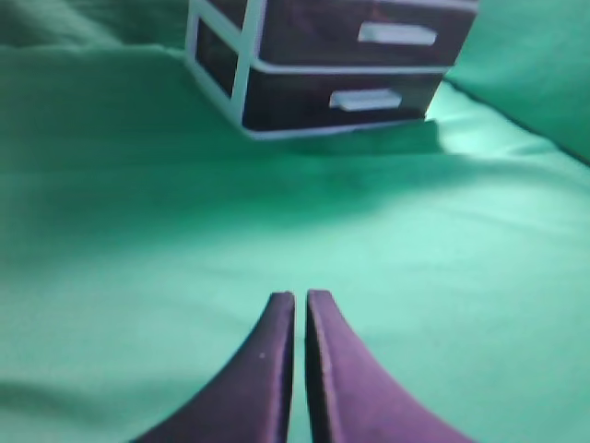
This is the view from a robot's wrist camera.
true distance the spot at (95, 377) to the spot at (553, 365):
391mm
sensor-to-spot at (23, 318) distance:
309mm
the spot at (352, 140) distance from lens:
678mm
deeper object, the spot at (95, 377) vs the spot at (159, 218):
the spot at (159, 218)
